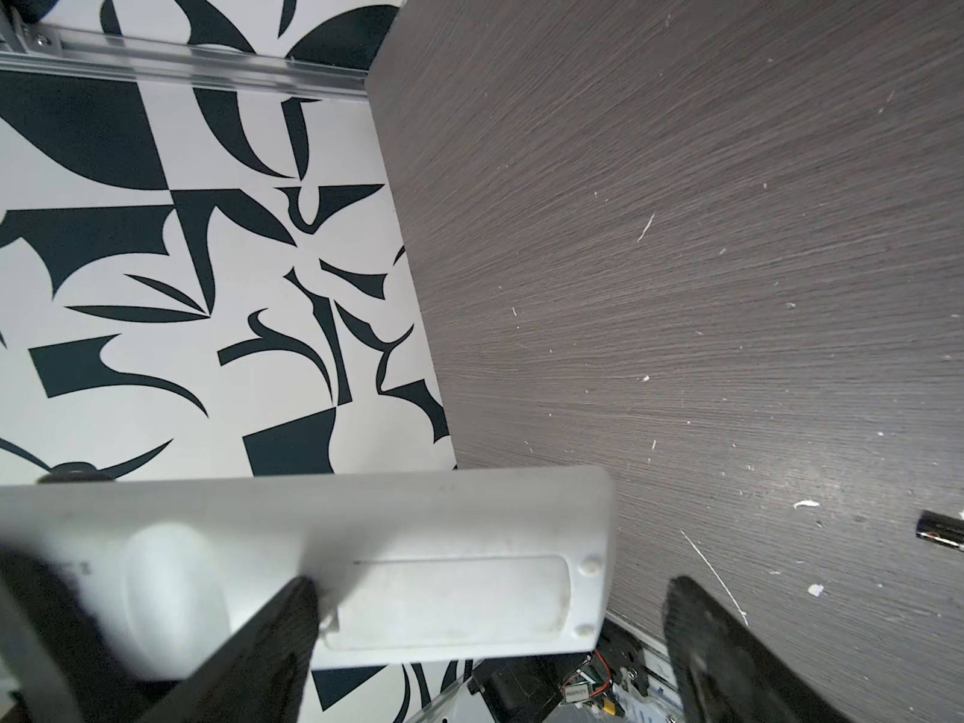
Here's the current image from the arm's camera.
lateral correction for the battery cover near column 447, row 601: left 10 mm
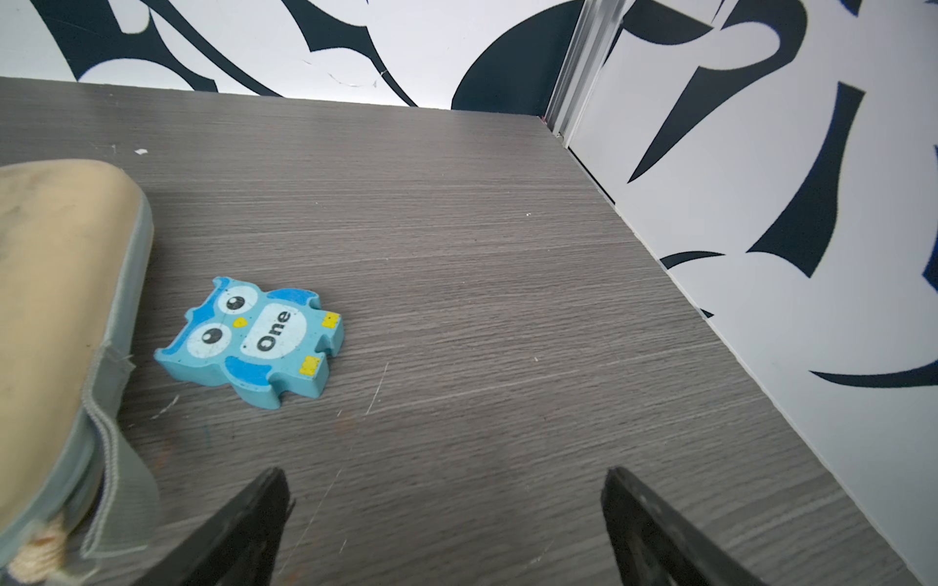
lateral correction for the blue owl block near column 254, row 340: left 88 mm
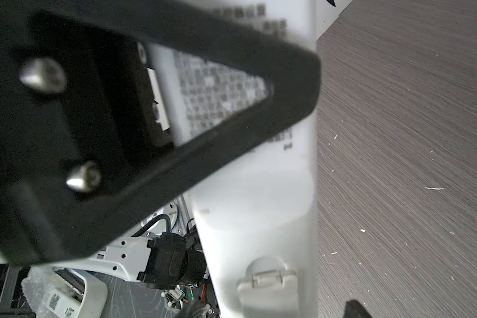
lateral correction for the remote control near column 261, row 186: left 3 mm
